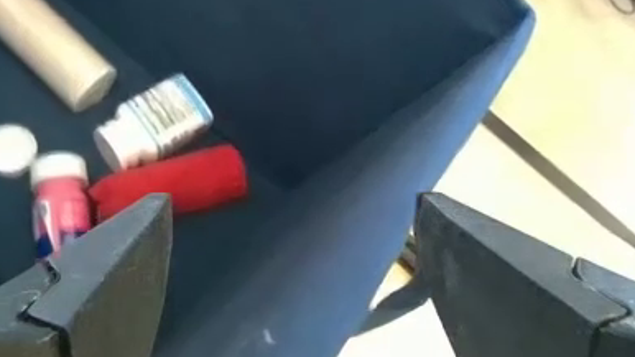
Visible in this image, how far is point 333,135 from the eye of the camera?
0.372 m

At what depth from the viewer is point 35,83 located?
0.390 m

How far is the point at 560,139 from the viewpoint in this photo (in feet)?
6.383

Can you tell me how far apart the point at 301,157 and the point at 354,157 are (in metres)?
0.075

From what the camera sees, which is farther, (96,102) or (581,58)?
(581,58)

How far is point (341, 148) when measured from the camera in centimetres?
37.5

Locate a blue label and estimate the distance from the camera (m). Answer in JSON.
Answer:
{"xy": [150, 120], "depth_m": 0.391}

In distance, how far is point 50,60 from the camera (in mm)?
374

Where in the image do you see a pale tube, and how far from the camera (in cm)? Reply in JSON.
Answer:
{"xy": [27, 45], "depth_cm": 37.3}

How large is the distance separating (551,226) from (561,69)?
679 mm

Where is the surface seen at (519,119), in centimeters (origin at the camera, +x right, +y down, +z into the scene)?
(68.8, -20.9, 191.4)

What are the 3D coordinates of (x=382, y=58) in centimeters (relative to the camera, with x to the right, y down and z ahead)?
(3.7, -7.0, 30.9)

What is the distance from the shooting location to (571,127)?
199.0 cm

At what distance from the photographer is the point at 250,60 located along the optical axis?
36.7 centimetres

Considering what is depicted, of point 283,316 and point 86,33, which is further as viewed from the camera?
point 86,33

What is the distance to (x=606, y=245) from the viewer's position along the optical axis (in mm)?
1822

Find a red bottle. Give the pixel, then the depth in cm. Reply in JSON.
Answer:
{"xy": [171, 181], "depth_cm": 38.0}

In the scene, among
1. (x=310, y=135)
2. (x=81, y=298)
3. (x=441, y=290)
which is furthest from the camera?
(x=310, y=135)

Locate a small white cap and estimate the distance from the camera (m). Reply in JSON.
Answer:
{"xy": [9, 147], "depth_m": 0.358}

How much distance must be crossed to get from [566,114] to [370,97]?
1890 millimetres

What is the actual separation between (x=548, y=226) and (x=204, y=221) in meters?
1.579
